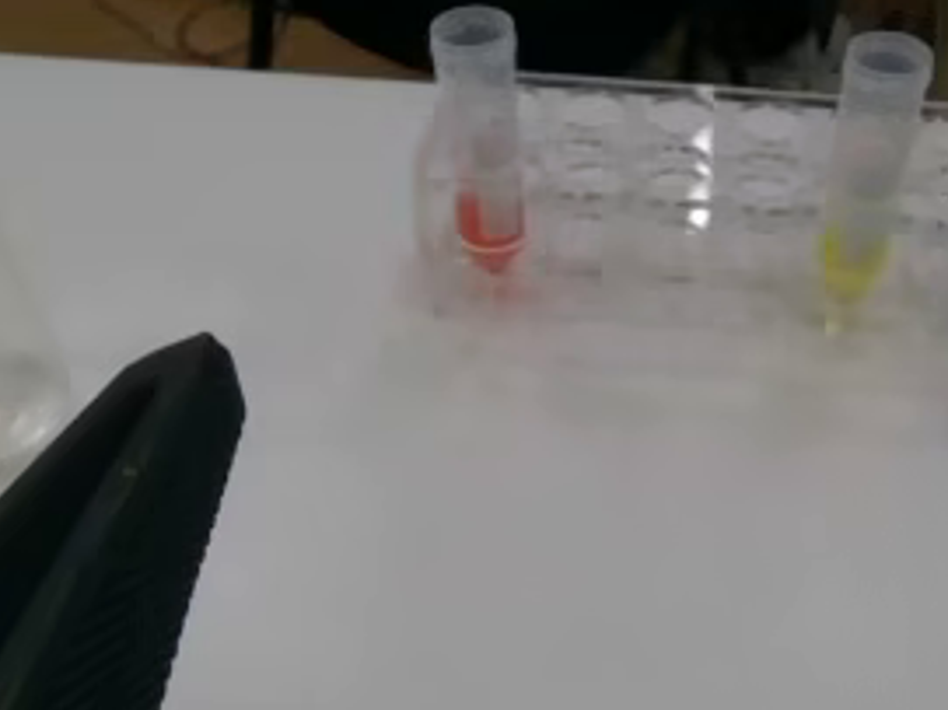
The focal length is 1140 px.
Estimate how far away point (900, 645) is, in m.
0.380
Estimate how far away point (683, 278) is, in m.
0.478
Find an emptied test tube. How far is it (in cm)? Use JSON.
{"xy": [474, 33], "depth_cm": 41.4}
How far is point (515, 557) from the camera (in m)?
0.405
